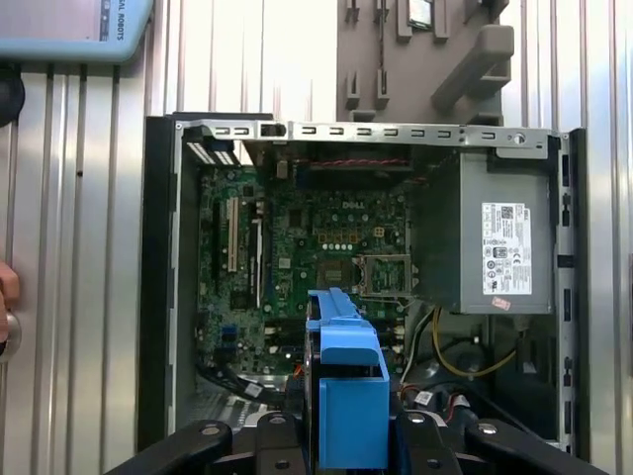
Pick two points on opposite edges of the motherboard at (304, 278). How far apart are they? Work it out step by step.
True span ~ 19.8 cm
Endpoints: (302, 360), (307, 190)
Span in pixels = sqrt((307 - 302)**2 + (360 - 190)**2) = 170 px
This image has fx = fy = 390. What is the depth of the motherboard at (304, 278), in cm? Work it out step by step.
Depth = focal length * true span / span in pixels = 390 * 19.8 / 170 = 45.4 cm
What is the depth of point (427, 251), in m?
0.414
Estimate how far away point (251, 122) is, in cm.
31.2
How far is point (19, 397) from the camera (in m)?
0.461
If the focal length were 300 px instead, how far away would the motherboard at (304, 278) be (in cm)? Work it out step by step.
Depth = focal length * true span / span in pixels = 300 * 19.8 / 170 = 34.9 cm
